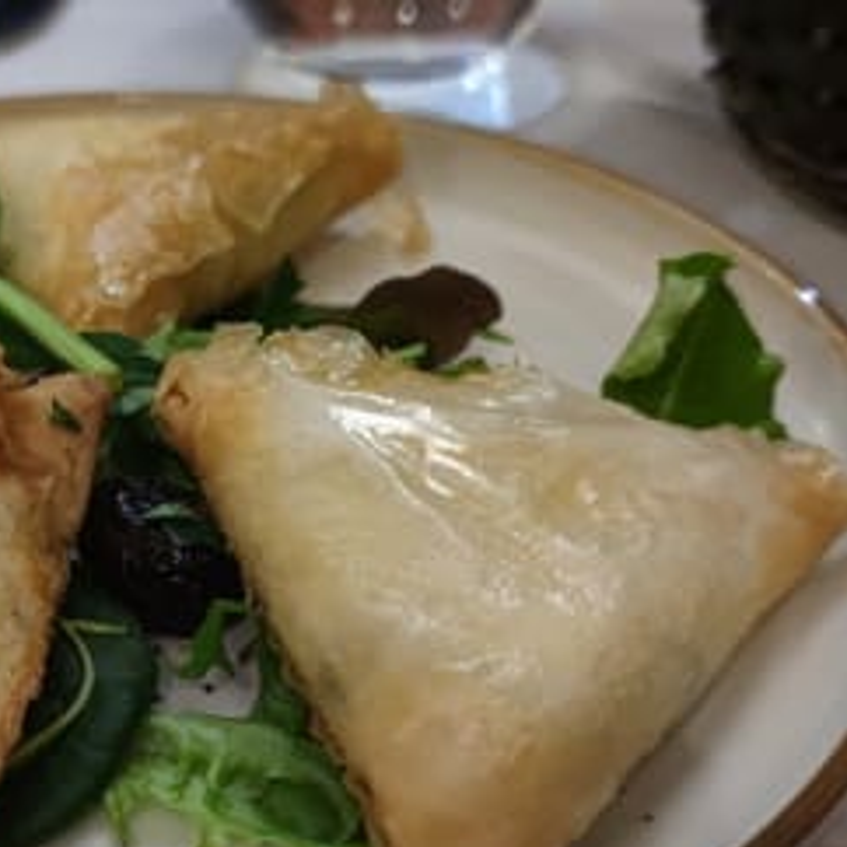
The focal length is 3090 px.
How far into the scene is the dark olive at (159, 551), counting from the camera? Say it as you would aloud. Forty centimetres
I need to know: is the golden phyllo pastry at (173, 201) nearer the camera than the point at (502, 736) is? No
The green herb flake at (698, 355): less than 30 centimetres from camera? No
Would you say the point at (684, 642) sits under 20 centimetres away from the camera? No
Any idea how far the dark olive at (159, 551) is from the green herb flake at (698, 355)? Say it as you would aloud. Eight centimetres
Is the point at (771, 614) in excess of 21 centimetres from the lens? Yes
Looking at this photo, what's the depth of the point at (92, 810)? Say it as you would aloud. Thirty-seven centimetres
